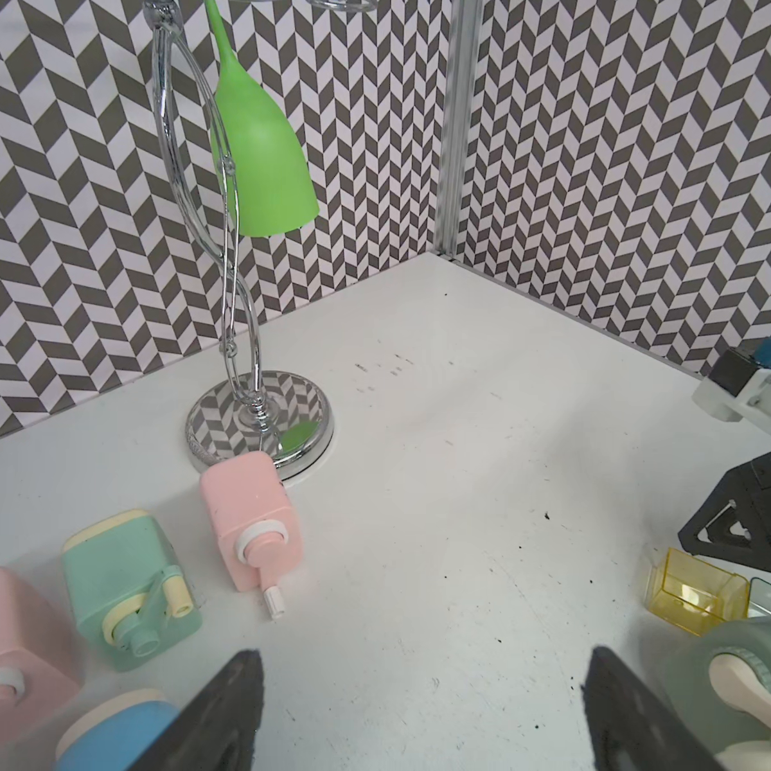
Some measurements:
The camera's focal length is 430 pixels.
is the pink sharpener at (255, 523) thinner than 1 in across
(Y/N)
N

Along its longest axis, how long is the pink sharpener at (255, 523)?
Best guess, 4.5 in.

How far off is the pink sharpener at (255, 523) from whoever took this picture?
Its depth is about 11.9 in.

